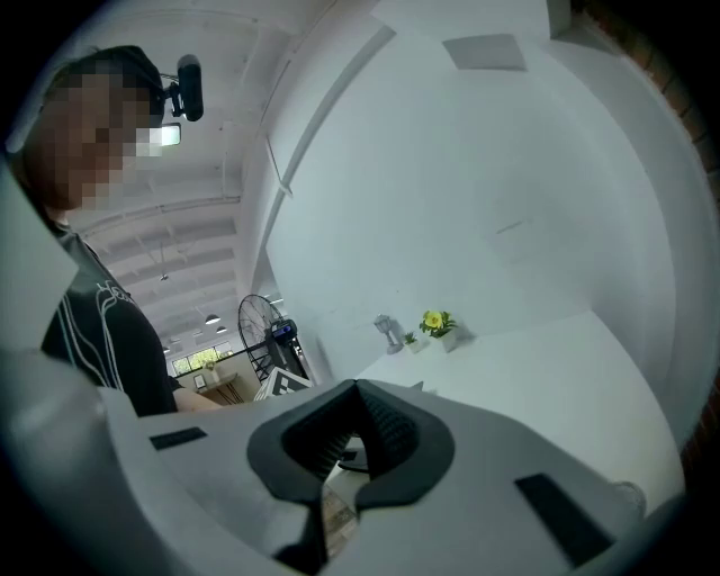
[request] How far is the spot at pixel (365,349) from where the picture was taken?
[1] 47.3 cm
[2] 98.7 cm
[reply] 2
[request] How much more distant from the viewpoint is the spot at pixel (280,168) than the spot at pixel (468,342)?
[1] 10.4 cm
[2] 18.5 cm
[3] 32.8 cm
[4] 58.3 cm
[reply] 4
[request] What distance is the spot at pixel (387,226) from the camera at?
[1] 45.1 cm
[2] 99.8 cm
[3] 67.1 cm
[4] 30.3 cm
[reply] 3
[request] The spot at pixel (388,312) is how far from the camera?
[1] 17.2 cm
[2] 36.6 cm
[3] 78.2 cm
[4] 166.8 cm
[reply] 3
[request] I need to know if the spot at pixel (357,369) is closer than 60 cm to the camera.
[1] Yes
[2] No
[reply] 2
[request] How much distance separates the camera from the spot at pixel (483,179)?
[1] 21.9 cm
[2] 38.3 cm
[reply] 2
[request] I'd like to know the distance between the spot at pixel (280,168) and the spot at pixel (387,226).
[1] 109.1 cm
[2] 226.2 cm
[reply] 1
